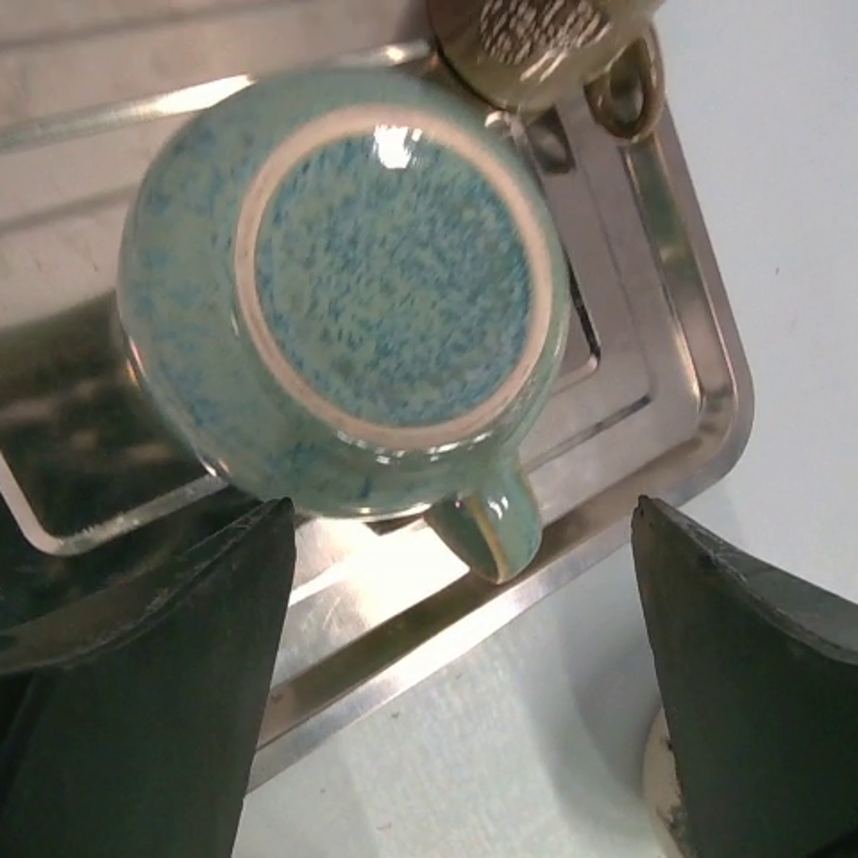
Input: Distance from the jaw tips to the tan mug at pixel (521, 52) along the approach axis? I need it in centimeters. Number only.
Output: 15.7
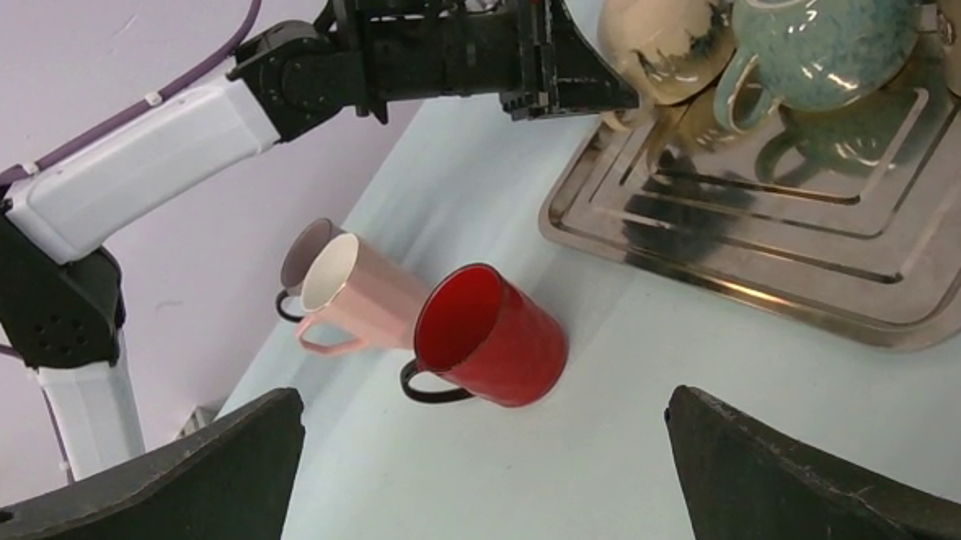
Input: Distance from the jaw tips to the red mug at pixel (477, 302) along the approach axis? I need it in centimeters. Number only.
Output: 25.1
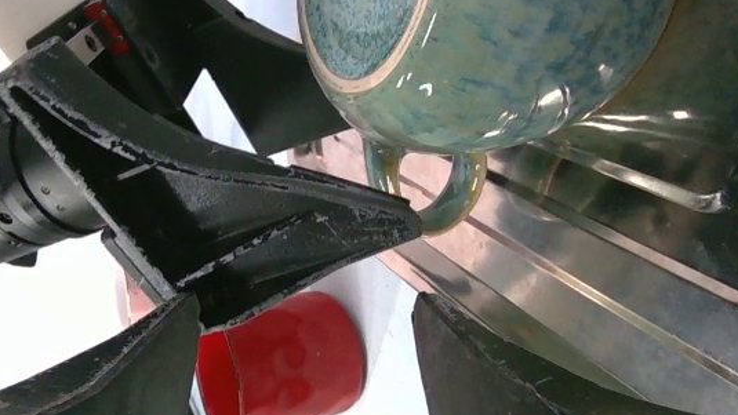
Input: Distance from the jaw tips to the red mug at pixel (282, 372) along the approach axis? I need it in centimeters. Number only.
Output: 4.9
